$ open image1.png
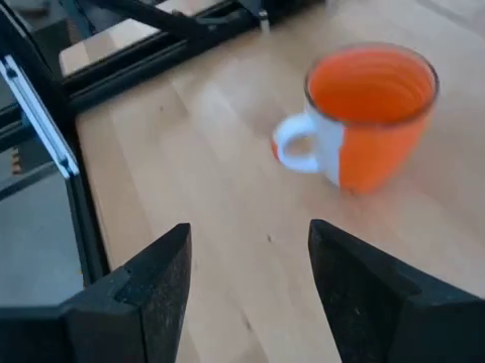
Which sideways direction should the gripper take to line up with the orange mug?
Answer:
right
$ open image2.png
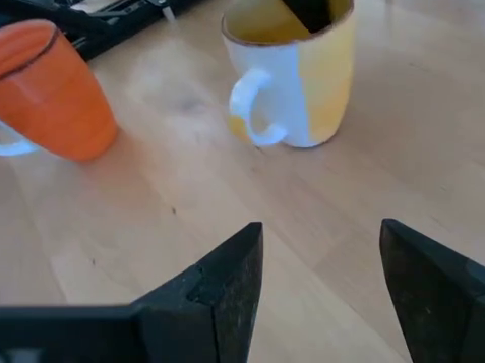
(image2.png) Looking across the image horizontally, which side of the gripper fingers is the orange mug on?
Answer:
left
